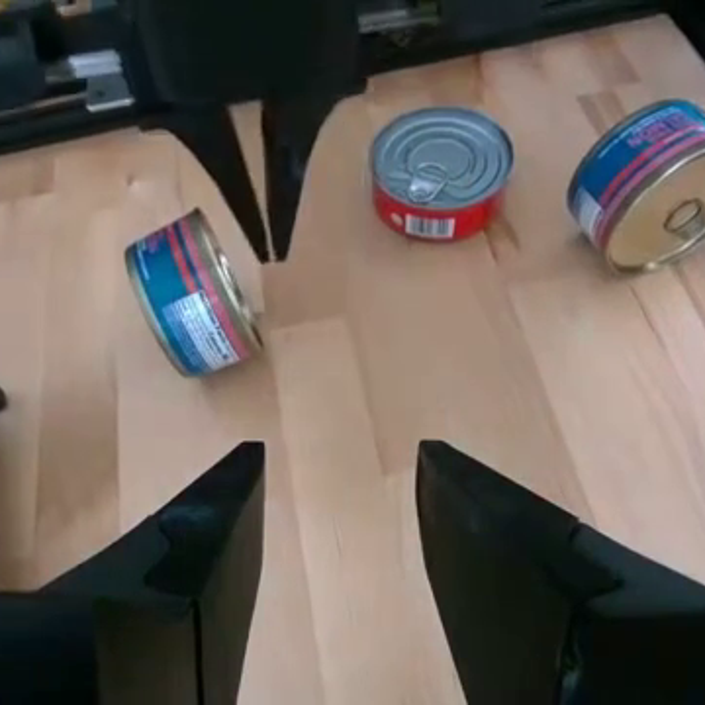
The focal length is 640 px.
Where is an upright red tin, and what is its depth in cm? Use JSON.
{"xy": [441, 175], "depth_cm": 37.9}
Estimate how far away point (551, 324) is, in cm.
35.5
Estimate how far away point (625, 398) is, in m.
0.33
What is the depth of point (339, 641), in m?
0.29
